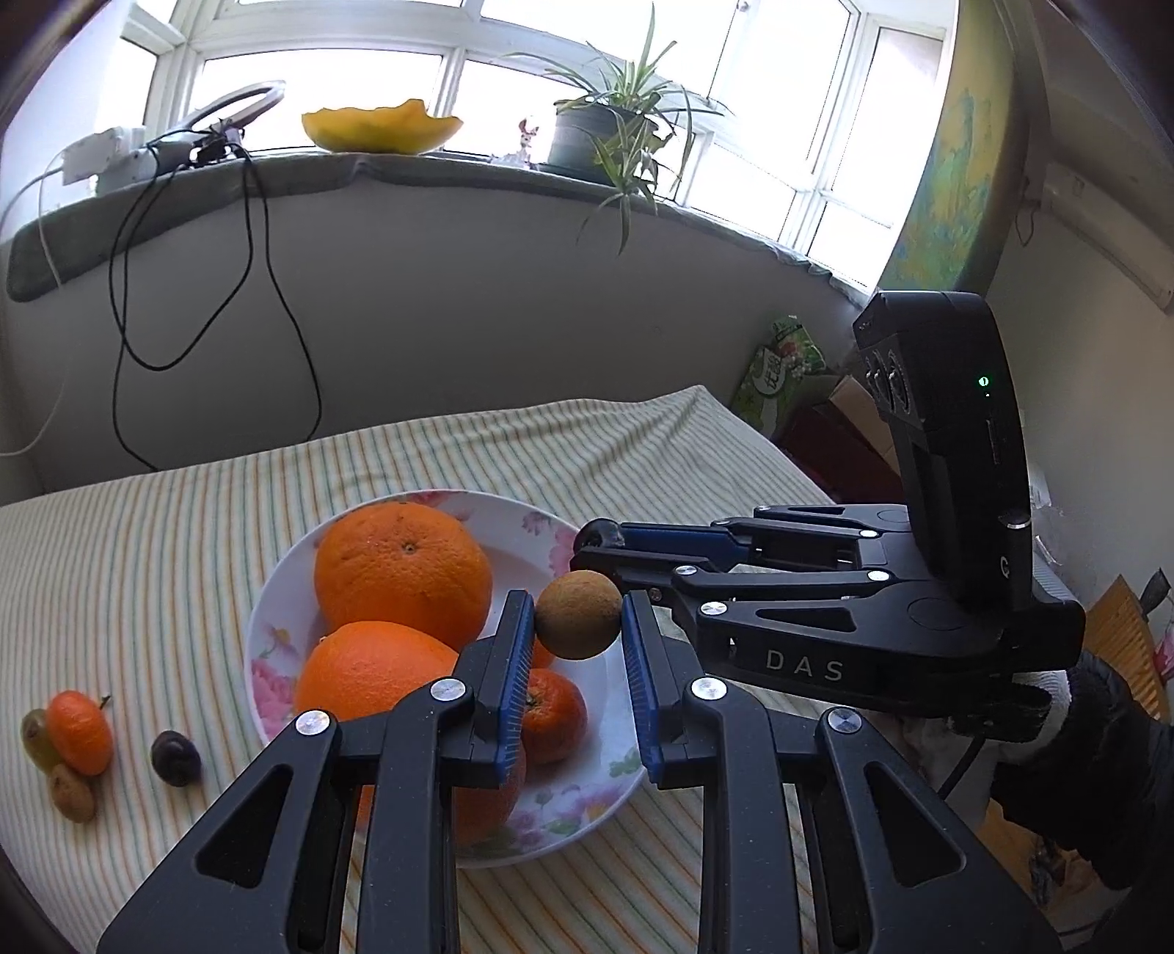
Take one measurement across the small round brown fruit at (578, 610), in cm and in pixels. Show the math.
Physical span ≈ 2.5 cm
Edge pixels: (578, 570), (578, 659)
Span in the image = 659 - 570 = 89 px
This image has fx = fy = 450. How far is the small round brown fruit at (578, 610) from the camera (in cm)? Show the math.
Depth = focal length · physical span / span in the image = 450 · 2.5 / 89 = 12.6 cm
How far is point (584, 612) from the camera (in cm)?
11.5
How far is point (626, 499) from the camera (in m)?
0.31
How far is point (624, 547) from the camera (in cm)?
17.2
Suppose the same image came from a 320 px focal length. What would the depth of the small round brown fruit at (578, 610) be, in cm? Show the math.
Depth = focal length · physical span / span in the image = 320 · 2.5 / 89 = 9.0 cm
